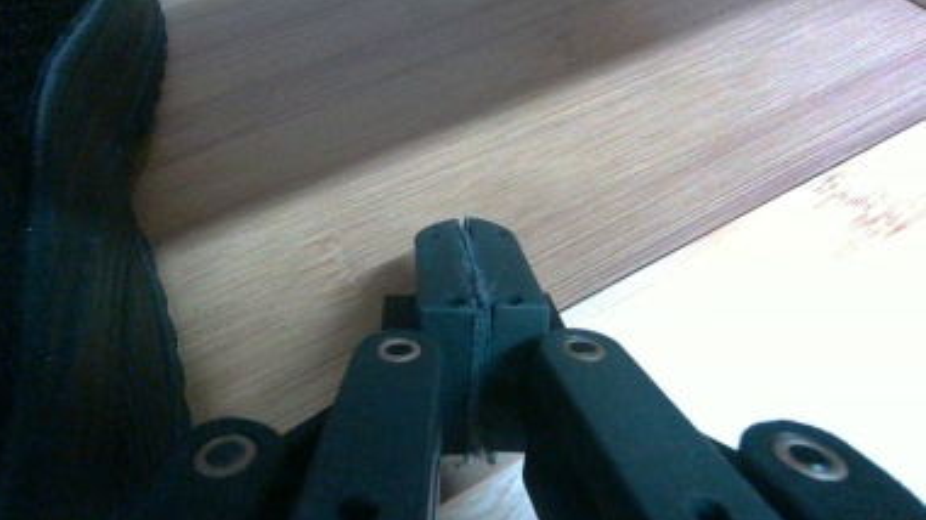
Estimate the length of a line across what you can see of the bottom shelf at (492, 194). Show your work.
Physical span ≈ 16.3 cm
Opposite edges: (137, 194), (781, 194)
Span in pixels = 781 - 137 = 644 px
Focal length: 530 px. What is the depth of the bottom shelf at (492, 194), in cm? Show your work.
Depth = focal length * physical span / span in pixels = 530 * 16.3 / 644 = 13.4 cm
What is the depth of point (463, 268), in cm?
8.6
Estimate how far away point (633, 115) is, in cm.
14.6
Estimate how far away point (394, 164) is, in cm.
13.8
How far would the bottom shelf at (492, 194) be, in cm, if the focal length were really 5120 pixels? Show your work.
Depth = focal length * physical span / span in pixels = 5120 * 16.3 / 644 = 129.6 cm
